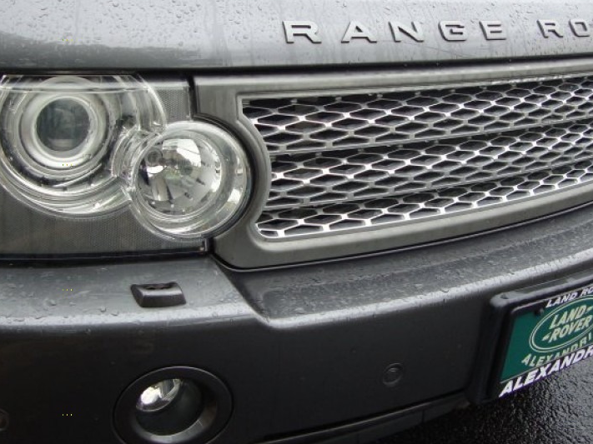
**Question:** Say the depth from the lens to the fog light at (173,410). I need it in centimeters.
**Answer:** 146.6 cm, roughly.

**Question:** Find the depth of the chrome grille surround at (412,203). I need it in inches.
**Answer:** Looks like 64.6 in.

